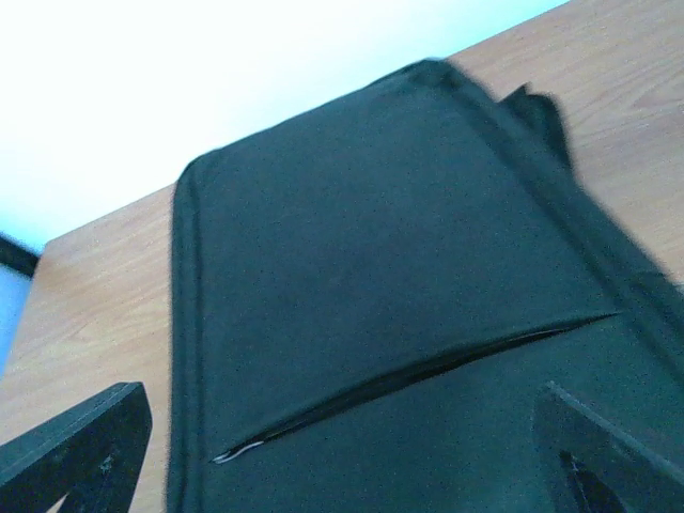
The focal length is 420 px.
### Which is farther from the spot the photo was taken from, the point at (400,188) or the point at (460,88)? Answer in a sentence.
Comparing the point at (400,188) with the point at (460,88), the object at greater depth is the point at (460,88).

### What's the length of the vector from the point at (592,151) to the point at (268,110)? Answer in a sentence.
The 3D distance between the point at (592,151) and the point at (268,110) comes to 369 mm.

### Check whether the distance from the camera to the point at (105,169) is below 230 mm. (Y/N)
N

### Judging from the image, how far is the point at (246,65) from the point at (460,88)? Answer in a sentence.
The Euclidean distance from the point at (246,65) to the point at (460,88) measures 261 mm.

